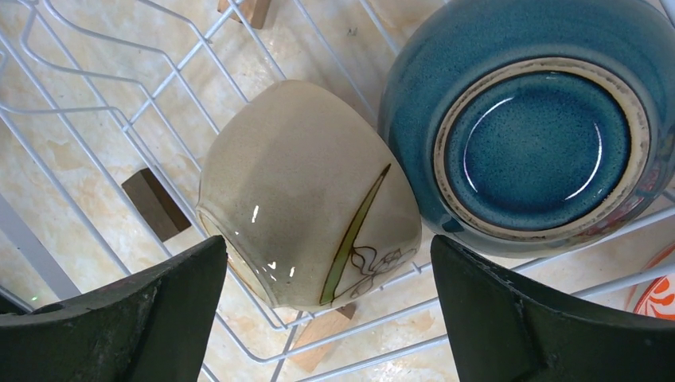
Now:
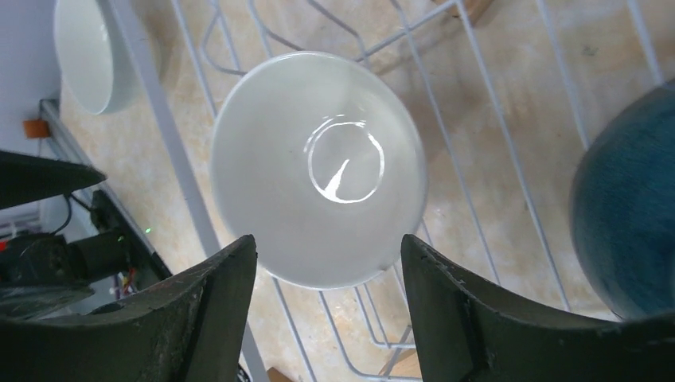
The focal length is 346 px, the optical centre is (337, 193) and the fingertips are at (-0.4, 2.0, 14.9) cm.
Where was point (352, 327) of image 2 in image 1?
[257, 323]
